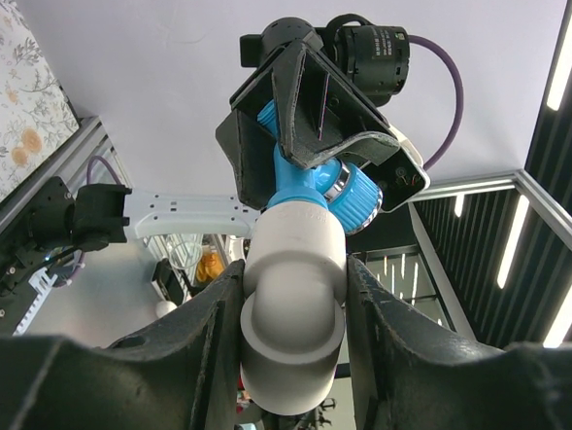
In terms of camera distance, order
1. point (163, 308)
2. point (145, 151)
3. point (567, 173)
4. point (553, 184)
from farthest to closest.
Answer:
point (553, 184) > point (567, 173) > point (163, 308) > point (145, 151)

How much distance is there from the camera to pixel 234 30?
69.1 centimetres

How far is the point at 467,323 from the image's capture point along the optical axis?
4257mm

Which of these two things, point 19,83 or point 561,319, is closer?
point 19,83

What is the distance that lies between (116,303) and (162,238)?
278mm

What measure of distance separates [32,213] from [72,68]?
0.33 m

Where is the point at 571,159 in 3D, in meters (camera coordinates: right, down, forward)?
(1.782, -0.349, 2.279)

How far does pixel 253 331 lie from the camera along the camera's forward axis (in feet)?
0.38

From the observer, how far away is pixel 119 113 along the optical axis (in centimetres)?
79.8

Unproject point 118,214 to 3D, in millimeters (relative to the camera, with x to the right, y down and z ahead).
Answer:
(-234, -1, 540)

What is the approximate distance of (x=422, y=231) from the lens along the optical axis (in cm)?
488.5

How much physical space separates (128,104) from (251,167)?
693mm

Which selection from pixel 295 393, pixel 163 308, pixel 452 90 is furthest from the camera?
pixel 163 308

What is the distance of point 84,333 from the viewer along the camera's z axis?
0.66 metres

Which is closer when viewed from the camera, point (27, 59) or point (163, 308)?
point (27, 59)

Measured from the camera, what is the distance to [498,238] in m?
3.35

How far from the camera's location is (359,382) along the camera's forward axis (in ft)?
0.34

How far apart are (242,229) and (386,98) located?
0.33m

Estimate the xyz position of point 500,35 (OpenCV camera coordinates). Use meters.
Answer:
(0.401, -0.335, 0.686)

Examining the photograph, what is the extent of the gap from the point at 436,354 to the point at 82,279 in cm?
72.6

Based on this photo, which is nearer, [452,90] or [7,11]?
[7,11]

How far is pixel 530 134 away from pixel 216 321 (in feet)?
3.10

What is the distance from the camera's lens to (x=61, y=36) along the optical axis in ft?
2.27
